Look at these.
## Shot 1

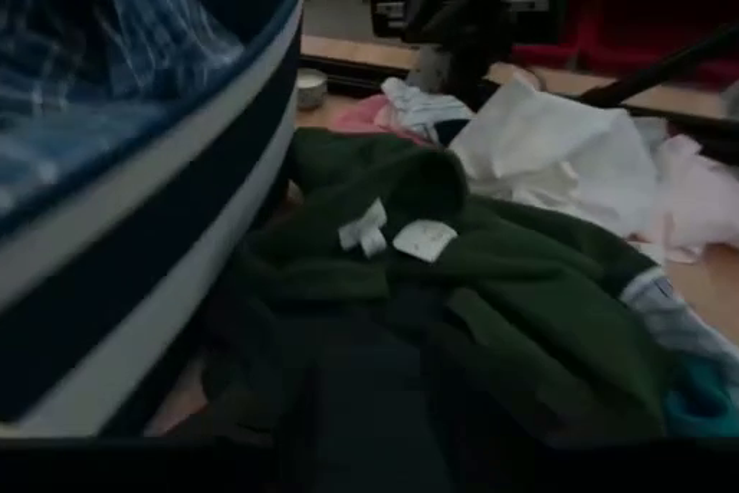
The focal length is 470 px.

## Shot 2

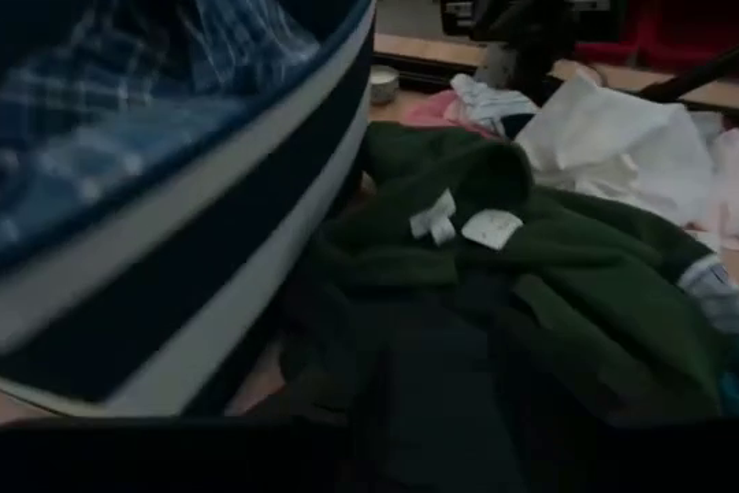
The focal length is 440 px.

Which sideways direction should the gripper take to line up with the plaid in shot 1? Right
